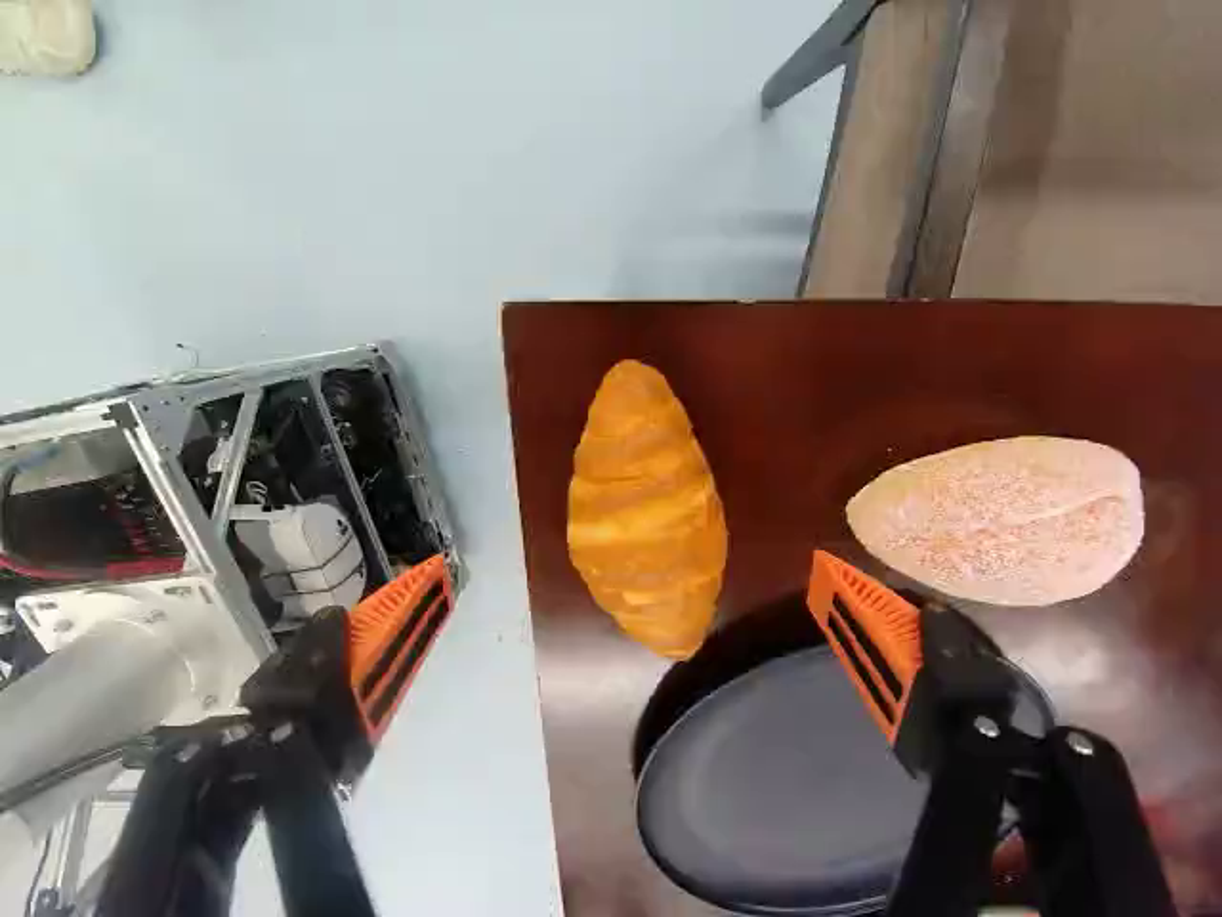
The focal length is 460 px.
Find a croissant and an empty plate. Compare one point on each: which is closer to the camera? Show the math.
Croissant: pixel (650, 505), depth ≈ 17.2 cm
Empty plate: pixel (793, 784), depth ≈ 28.5 cm
Compare the depths: 17.2 < 28.5
Closer to the camera: croissant
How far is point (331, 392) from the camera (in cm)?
81.5
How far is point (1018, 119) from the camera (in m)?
0.384
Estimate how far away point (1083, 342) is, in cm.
19.3
